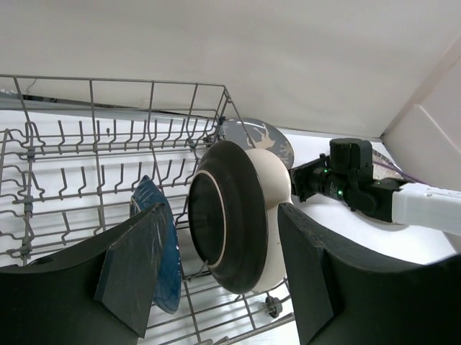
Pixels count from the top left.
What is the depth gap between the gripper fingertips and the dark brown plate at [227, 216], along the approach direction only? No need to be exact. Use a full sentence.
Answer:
Moving straight along its axis, the tool tip reaches the level of the dark brown plate at [227, 216] after 10 centimetres.
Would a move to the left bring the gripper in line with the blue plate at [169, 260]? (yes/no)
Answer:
Yes.
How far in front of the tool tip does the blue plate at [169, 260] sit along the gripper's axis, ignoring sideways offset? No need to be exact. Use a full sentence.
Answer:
The fingertips would draw even with the blue plate at [169, 260] after a forward move of 5 centimetres.
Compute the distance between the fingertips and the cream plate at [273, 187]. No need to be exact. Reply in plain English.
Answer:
Distance from the fingertips to the cream plate at [273, 187]: 22 centimetres.
